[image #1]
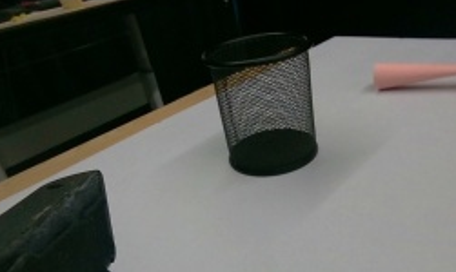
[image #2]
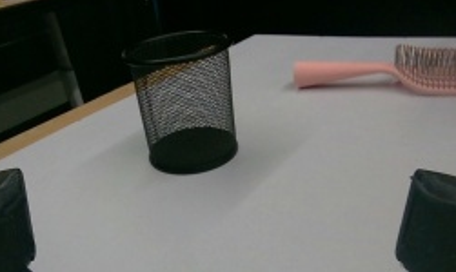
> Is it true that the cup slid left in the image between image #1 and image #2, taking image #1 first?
yes
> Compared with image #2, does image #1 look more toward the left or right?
left
